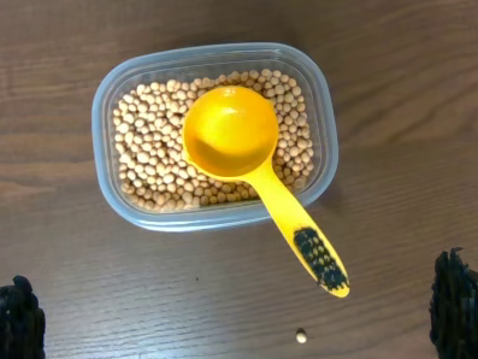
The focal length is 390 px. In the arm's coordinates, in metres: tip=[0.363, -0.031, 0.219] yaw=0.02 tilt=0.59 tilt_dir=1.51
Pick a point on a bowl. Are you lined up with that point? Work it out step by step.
Bowl: pixel (188, 63)
Where the gripper would land: (208, 254)
Error right in the picture ≈ -0.017 m
Error up in the picture ≈ 0.132 m
Picture right, in the arm's axes = (cos(yaw), sin(yaw)) = (cos(0.02), sin(0.02)) = (1.000, 0.020)
Picture up, in the arm's axes = (-sin(yaw), cos(yaw)) = (-0.020, 1.000)
Move = error right × picture right + error up × picture up = -0.017 × (1.000, 0.020) + 0.132 × (-0.020, 1.000) = (-0.020, 0.132) m
Goal = tip + move = (0.363, -0.031) + (-0.020, 0.132) = (0.343, 0.101) m
Length of the move = √((-0.020)² + 0.132²) = 0.134 m
Lined up (within 0.02 m)? 0.134 ≥ 0.02, so no
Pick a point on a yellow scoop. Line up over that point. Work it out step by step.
Yellow scoop: pixel (231, 125)
Where the gripper would land: (208, 254)
Error right in the picture ≈ 0.013 m
Error up in the picture ≈ 0.091 m
Picture right, in the arm's axes = (cos(yaw), sin(yaw)) = (cos(0.02), sin(0.02)) = (1.000, 0.020)
Picture up, in the arm's axes = (-sin(yaw), cos(yaw)) = (-0.020, 1.000)
Move = error right × picture right + error up × picture up = 0.013 × (1.000, 0.020) + 0.091 × (-0.020, 1.000) = (0.011, 0.091) m
Goal = tip + move = (0.363, -0.031) + (0.011, 0.091) = (0.374, 0.060) m
Length of the move = √(0.011² + 0.091²) = 0.092 m
Lined up before moving (within 0.02 m)? 0.092 ≥ 0.02, so no
